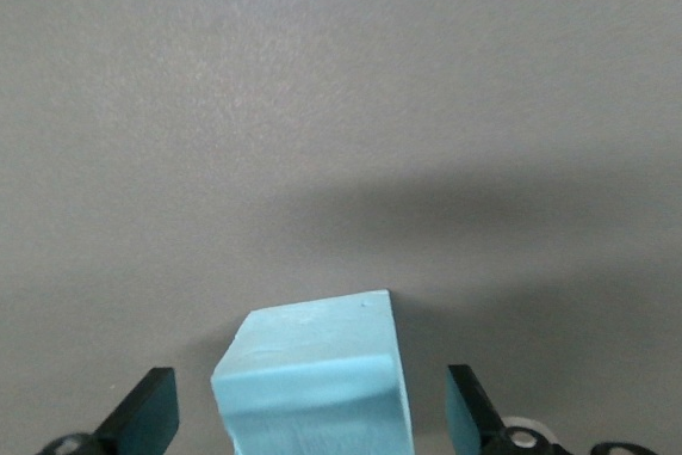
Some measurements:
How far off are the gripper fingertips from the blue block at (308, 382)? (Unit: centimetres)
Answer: 3.4 cm
